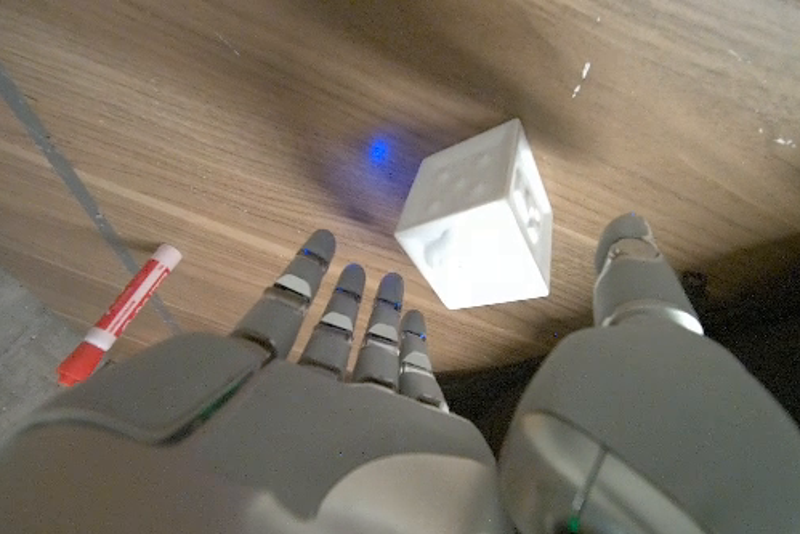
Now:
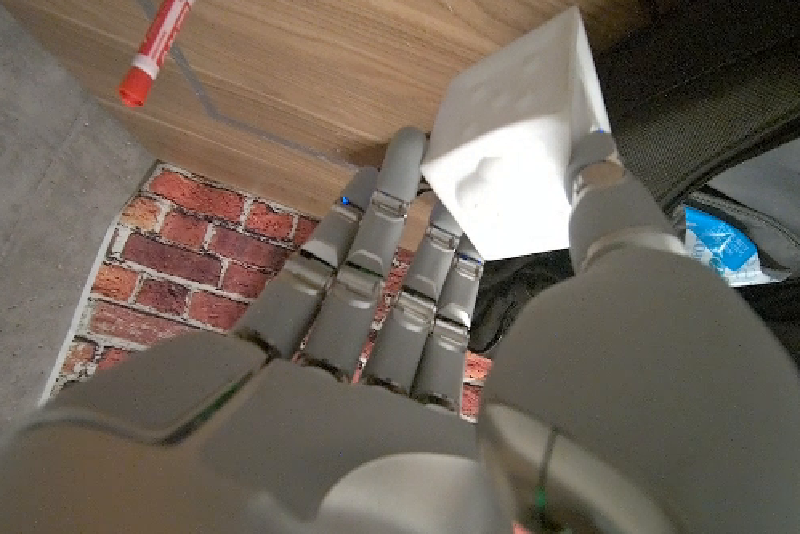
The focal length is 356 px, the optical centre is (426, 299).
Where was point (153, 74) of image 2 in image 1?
[106, 346]
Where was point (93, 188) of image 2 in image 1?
[19, 403]
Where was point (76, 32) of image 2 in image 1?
[46, 267]
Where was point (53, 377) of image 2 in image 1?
out of view
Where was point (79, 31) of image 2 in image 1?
[50, 267]
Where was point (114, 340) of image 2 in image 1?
out of view
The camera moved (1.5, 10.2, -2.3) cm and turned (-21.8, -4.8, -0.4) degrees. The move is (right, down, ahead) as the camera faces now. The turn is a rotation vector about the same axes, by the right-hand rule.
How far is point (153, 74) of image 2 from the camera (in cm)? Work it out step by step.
Match in image 1: (106, 346)
Lens distortion: small, but non-square pixels can throw off triangulation
Depth ≈ 30.0 cm
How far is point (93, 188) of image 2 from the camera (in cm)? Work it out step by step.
Match in image 1: (19, 403)
Lens distortion: small, but non-square pixels can throw off triangulation
Depth ≈ 63.1 cm
